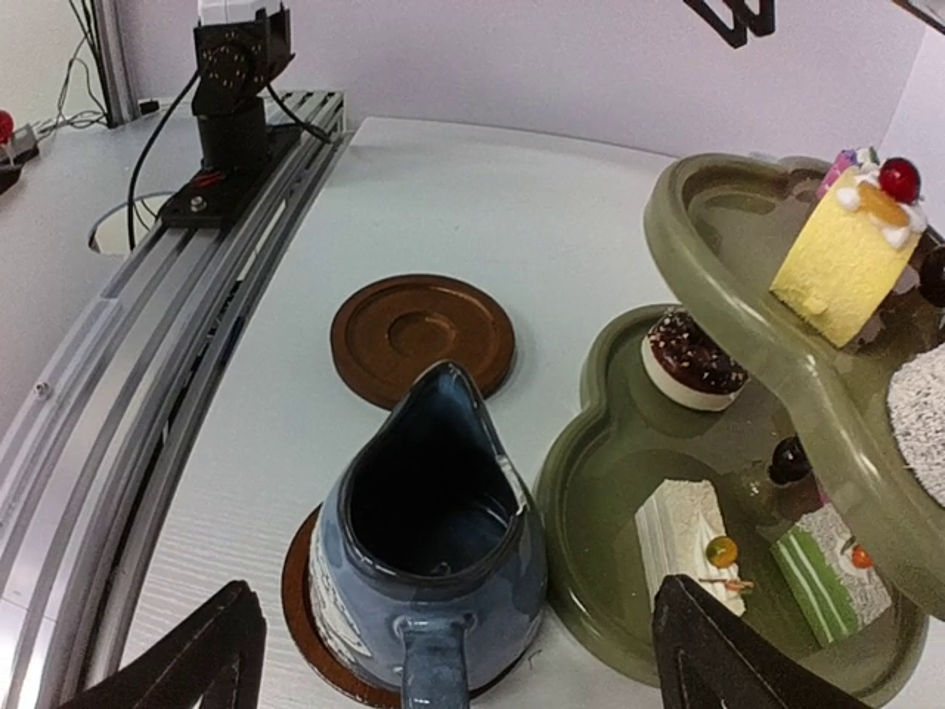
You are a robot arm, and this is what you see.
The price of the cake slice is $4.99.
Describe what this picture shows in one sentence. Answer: A glazed blue pitcher sits on a brown coaster on a white table, next to another brown coaster, a green tiered tray of small cakes and a metal rail with a black device mounted on it.
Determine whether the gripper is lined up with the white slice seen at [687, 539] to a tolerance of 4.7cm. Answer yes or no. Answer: no
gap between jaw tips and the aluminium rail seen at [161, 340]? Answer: Estimated at 26.9cm.
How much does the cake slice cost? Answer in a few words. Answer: $4.99
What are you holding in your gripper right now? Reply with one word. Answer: Nothing
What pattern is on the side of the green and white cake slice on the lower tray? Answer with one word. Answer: Stripes
